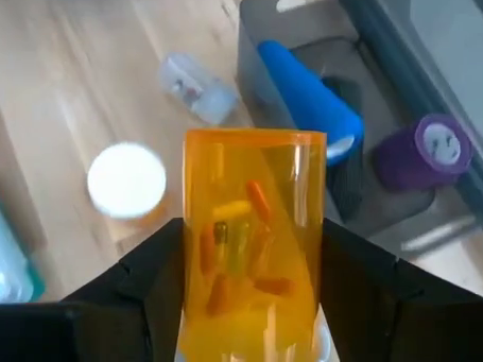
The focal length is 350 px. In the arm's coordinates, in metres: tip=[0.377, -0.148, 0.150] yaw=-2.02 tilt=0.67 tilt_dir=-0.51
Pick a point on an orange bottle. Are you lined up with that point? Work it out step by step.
Orange bottle: pixel (253, 229)
Going straight down, the gripper lands at: (252, 231)
Error right in the image ≈ -0.004 m
Error up in the image ≈ -0.004 m
Image right, in the arm's axes = (cos(yaw), sin(yaw)) = (cos(-2.02), sin(-2.02)) = (-0.434, -0.901)
Image up, in the arm's axes = (-sin(yaw), cos(yaw)) = (0.901, -0.434)
Move = error right × image right + error up × image up = -0.004 × (-0.434, -0.901) + (-0.004) × (0.901, -0.434) = (-0.002, 0.005) m
New position = tip + move = (0.377, -0.148) + (-0.002, 0.005) = (0.375, -0.143) m
Distance to move = √((-0.002)² + 0.005²) = 0.005 m
Lined up (within 0.02 m)? 0.005 < 0.02, so yes
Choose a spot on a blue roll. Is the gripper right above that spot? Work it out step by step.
Blue roll: pixel (309, 100)
Going straight down, the gripper lands at: (252, 231)
Error right in the image ≈ 0.053 m
Error up in the image ≈ 0.098 m
Image right, in the arm's axes = (cos(yaw), sin(yaw)) = (cos(-2.02), sin(-2.02)) = (-0.434, -0.901)
Image up, in the arm's axes = (-sin(yaw), cos(yaw)) = (0.901, -0.434)
Move = error right × image right + error up × image up = 0.053 × (-0.434, -0.901) + 0.098 × (0.901, -0.434) = (0.065, -0.090) m
New position = tip + move = (0.377, -0.148) + (0.065, -0.090) = (0.442, -0.238) m
Distance to move = √(0.065² + (-0.090)²) = 0.111 m
Lined up (within 0.02 m)? 0.111 ≥ 0.02, so no
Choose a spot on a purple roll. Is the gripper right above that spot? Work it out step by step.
Purple roll: pixel (425, 149)
Going straight down, the gripper lands at: (252, 231)
Error right in the image ≈ 0.137 m
Error up in the image ≈ 0.071 m
Image right, in the arm's axes = (cos(yaw), sin(yaw)) = (cos(-2.02), sin(-2.02)) = (-0.434, -0.901)
Image up, in the arm's axes = (-sin(yaw), cos(yaw)) = (0.901, -0.434)
Move = error right × image right + error up × image up = 0.137 × (-0.434, -0.901) + 0.071 × (0.901, -0.434) = (0.005, -0.154) m
New position = tip + move = (0.377, -0.148) + (0.005, -0.154) = (0.382, -0.302) m
Distance to move = √(0.005² + (-0.154)²) = 0.154 m
Lined up (within 0.02 m)? 0.154 ≥ 0.02, so no
